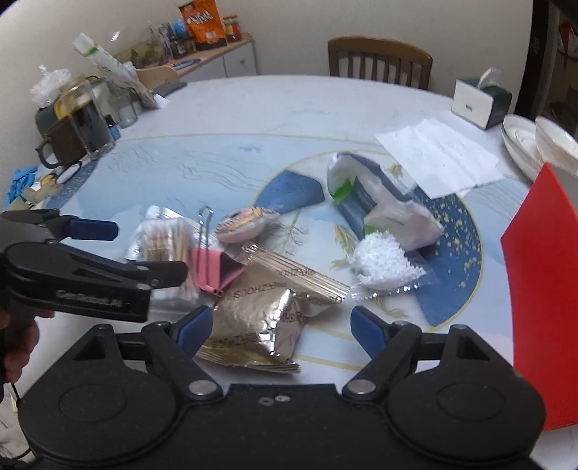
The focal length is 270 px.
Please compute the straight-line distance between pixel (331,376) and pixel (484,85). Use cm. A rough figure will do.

Roughly 55 centimeters

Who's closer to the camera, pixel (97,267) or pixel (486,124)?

Pixel (97,267)

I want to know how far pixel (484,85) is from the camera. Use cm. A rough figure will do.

Roughly 33 centimeters

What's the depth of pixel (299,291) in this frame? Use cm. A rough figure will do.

Roughly 18 centimeters

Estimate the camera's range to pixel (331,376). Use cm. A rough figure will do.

Roughly 17 centimeters

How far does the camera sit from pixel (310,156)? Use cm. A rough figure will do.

Roughly 33 centimeters

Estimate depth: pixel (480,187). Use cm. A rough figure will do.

Roughly 28 centimeters

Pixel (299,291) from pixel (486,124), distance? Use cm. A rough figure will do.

Roughly 48 centimeters

